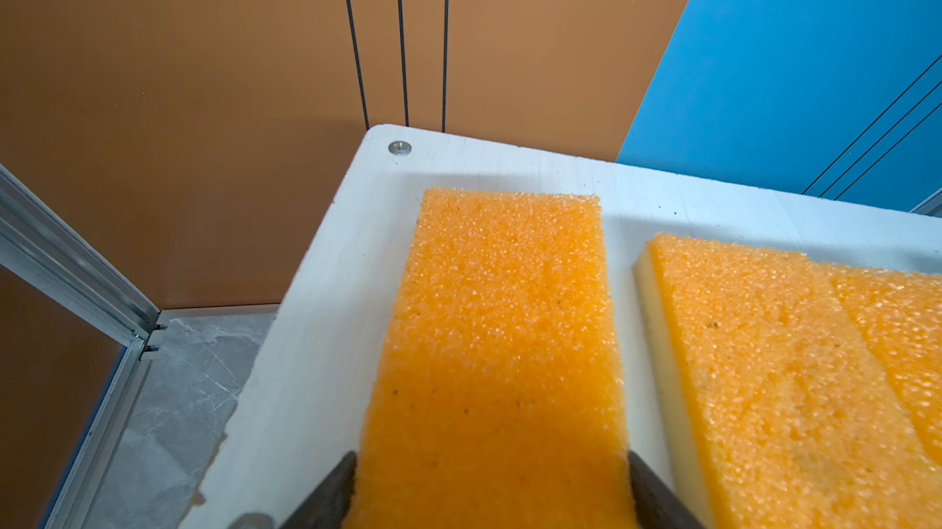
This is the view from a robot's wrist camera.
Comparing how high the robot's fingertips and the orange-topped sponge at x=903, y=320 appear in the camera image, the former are lower.
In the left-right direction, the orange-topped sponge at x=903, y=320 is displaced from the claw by 16 cm right.
